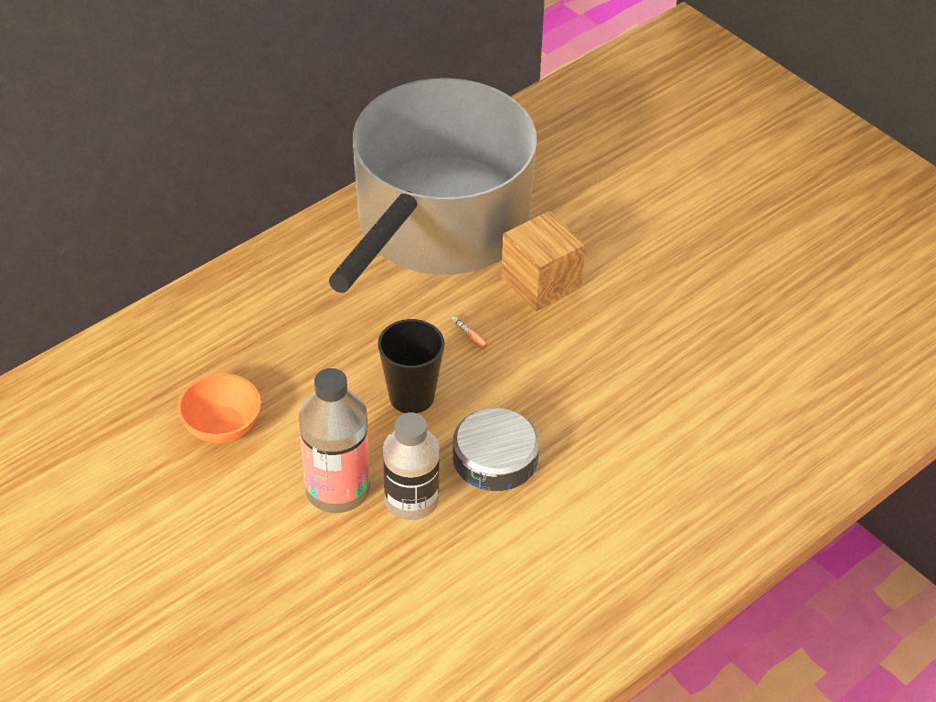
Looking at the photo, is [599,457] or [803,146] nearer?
[599,457]

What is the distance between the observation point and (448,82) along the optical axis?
197.7cm

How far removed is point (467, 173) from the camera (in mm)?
2035

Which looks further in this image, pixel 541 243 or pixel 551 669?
pixel 541 243

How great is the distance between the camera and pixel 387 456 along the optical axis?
1.65 metres

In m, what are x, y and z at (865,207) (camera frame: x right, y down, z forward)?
(0.454, -0.165, 2.013)

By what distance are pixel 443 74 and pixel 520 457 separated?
3.015 feet

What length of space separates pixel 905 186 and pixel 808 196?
116mm

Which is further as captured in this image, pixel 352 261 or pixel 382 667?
pixel 352 261

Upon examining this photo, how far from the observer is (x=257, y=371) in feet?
6.00

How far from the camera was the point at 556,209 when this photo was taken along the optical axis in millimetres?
2002

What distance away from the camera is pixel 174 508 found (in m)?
1.71

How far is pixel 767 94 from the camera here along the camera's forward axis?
214.6cm

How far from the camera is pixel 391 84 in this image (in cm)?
241.8

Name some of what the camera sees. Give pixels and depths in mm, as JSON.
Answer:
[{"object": "pot", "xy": [439, 161], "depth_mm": 2048}, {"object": "plug", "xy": [471, 334], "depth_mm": 1855}]

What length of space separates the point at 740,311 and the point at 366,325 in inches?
15.90

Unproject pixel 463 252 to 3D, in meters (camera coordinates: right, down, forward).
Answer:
(-0.004, -0.106, 1.906)

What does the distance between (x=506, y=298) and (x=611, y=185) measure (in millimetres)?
221
